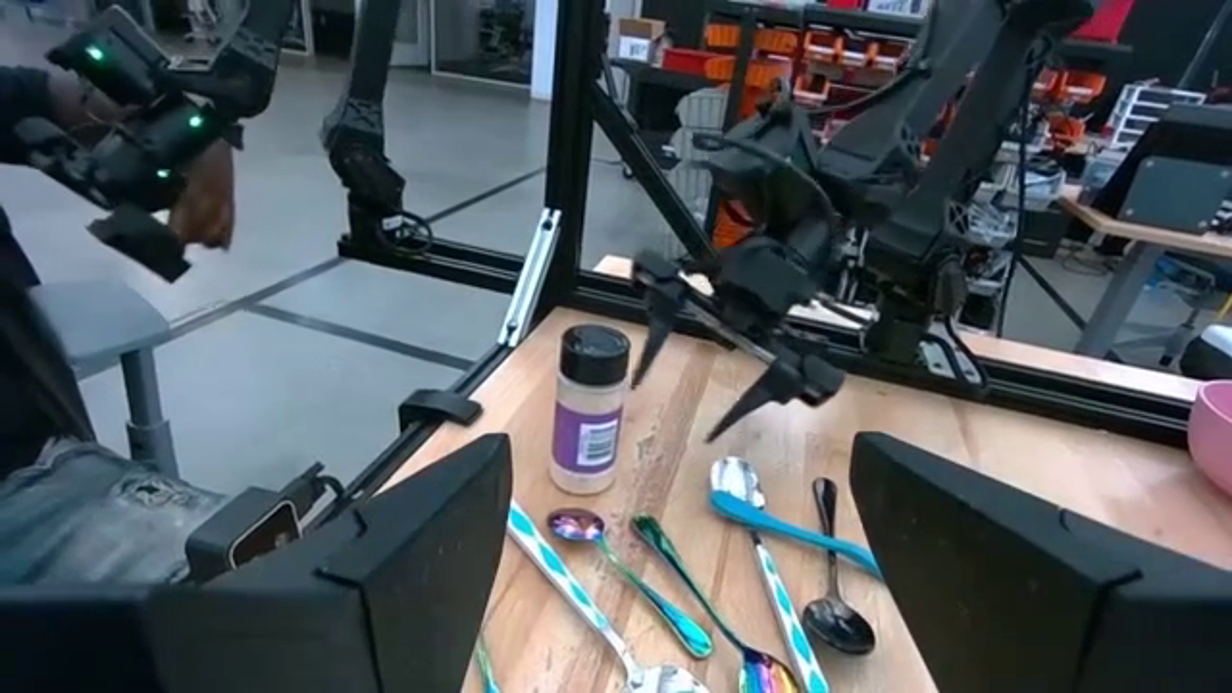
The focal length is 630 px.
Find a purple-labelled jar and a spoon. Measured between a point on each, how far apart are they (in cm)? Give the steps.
Purple-labelled jar: pixel (588, 382), depth ≈ 39.1 cm
Spoon: pixel (574, 522), depth ≈ 40.0 cm
Offset across the image ≈ 9.1 cm
Depth offset = 40.0 − 39.1 = 0.9 cm
Total distance = √(offset across the image² + depth offset²) = √(9.1² + 0.9²) = 9.1 cm
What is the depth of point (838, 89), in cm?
211.7
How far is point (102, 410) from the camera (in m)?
1.572
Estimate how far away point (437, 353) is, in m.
2.163
